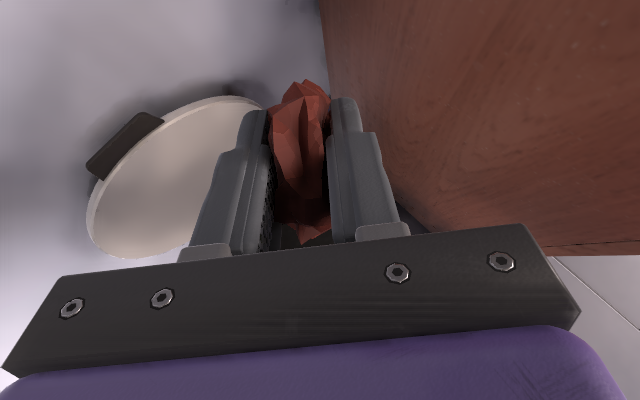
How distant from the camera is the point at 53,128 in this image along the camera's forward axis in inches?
11.03

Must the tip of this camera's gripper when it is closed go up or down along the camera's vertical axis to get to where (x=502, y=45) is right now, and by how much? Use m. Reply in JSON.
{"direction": "up", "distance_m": 0.080}

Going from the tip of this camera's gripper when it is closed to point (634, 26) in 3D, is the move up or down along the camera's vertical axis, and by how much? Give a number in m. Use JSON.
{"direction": "up", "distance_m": 0.058}

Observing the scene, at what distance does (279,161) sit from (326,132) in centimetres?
4.0

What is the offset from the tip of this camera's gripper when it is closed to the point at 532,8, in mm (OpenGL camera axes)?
(133, 85, -59)

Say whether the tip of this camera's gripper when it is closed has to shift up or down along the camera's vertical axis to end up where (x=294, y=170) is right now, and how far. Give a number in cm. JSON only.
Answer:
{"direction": "down", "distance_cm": 1.9}

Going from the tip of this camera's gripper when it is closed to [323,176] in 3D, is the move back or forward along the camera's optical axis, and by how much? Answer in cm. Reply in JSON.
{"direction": "back", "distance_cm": 3.1}

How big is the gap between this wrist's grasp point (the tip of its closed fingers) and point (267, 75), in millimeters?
337

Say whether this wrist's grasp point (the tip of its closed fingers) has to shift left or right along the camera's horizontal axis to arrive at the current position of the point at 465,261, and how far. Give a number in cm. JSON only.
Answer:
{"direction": "right", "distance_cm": 3.2}

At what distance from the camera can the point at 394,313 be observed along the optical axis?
0.185ft

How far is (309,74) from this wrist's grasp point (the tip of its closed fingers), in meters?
0.421

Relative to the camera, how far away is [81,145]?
313 mm

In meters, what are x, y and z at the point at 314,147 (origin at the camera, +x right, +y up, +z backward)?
(-0.002, 0.017, -0.115)

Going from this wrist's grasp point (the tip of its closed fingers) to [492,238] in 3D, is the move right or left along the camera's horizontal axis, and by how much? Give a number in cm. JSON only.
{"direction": "right", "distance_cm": 3.8}

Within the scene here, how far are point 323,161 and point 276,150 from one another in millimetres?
16

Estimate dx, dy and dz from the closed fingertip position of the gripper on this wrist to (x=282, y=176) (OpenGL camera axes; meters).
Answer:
(-0.005, -0.021, 0.037)

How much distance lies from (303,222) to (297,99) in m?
0.041

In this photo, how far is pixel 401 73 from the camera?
1.256ft

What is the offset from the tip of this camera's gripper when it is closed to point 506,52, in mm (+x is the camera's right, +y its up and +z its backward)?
(139, 76, -100)

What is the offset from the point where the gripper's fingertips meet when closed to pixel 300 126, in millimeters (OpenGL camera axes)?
(0, -4, 34)
